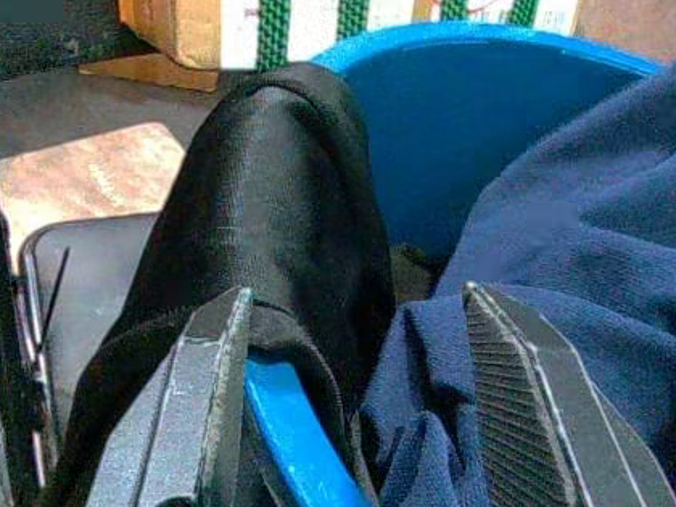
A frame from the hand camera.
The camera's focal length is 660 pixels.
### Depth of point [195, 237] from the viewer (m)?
0.178 metres

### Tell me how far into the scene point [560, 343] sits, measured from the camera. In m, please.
0.091 metres

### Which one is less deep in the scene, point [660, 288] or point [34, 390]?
point [660, 288]

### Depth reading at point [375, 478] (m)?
0.202 metres

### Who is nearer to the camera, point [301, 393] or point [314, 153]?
point [301, 393]

